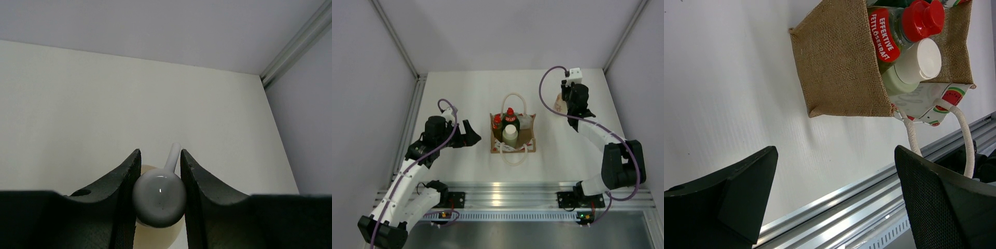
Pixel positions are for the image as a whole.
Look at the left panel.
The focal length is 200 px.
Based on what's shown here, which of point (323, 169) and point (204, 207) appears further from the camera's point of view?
point (323, 169)

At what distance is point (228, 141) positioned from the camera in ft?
1.35

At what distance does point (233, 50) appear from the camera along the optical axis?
0.46 metres

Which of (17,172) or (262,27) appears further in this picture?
(262,27)

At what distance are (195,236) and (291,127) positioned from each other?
0.46 metres

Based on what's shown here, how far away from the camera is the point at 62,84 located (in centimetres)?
39.3

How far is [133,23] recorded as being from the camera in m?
0.39

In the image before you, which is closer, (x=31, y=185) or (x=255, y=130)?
(x=31, y=185)

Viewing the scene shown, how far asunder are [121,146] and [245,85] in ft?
1.12

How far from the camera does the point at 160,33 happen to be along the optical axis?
41.7cm

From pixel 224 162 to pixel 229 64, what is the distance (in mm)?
254

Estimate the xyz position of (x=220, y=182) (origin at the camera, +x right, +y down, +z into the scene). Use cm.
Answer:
(2.5, 2.5, 9.1)

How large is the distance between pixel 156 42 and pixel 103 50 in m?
0.12

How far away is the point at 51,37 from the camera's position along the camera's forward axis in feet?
1.36

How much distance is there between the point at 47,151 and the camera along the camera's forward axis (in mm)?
326

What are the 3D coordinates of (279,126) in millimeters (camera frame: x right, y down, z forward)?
(274, 1, 485)

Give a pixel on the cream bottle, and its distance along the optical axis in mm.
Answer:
[158, 199], 101 mm

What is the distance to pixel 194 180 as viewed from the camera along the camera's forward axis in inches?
3.58
